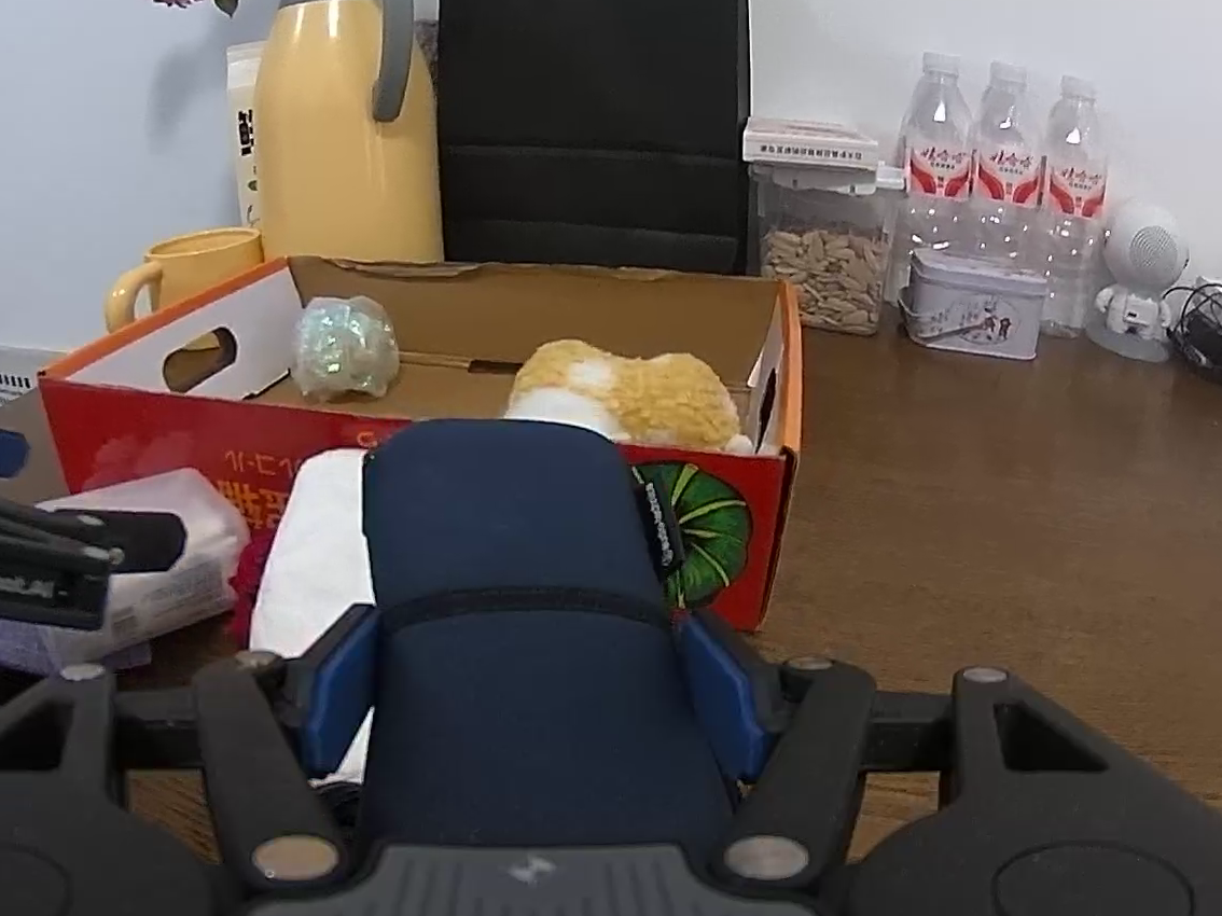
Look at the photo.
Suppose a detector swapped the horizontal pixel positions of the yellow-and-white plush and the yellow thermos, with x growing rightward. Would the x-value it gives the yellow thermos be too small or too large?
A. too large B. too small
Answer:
A.
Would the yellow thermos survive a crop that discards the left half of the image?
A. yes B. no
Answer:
B.
